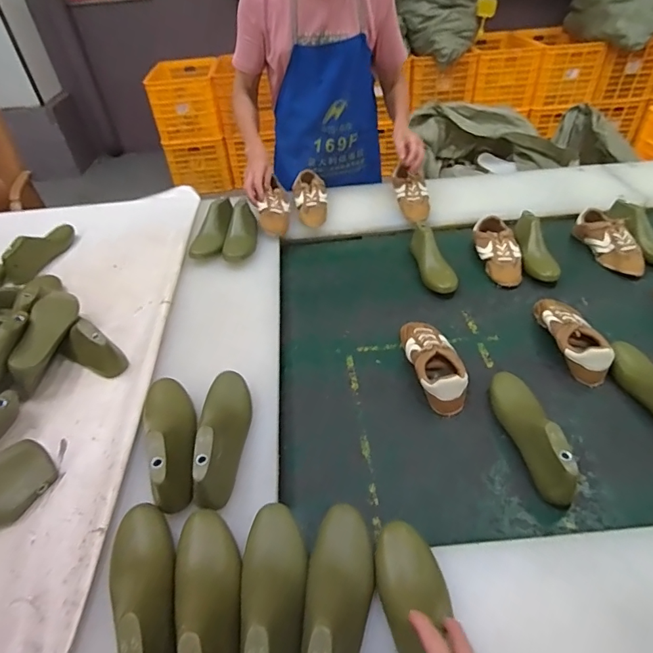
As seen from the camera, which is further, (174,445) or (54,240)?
(54,240)

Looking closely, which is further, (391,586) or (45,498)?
(45,498)

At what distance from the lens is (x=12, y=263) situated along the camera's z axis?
1.060 m

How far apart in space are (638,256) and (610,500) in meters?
0.653

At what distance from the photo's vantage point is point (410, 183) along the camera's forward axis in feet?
4.096

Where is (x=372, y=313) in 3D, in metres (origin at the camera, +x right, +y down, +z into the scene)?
(0.105, -0.031, 1.004)

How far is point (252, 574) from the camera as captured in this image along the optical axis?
527 mm

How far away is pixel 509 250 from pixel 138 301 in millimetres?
880

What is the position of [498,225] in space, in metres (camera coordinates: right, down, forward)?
(0.437, -0.258, 1.126)

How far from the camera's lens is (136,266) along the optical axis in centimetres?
110.7

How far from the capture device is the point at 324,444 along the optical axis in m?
0.755

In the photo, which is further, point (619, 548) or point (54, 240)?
point (54, 240)

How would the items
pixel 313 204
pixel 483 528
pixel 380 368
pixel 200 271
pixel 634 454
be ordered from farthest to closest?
pixel 313 204 > pixel 200 271 > pixel 380 368 > pixel 634 454 > pixel 483 528

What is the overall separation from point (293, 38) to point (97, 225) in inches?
29.24

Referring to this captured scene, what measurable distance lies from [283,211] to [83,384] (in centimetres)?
67.0

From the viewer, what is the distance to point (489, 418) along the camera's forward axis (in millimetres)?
768

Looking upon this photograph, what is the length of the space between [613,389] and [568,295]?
0.914 feet

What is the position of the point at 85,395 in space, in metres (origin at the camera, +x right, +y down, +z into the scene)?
(-0.439, 0.126, 0.804)

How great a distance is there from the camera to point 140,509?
60.3cm

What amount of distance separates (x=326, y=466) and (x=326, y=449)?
3.3 centimetres

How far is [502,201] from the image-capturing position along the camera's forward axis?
129.2 centimetres

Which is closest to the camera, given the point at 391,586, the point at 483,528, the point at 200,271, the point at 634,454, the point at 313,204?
the point at 391,586

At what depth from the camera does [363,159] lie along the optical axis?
1.370m
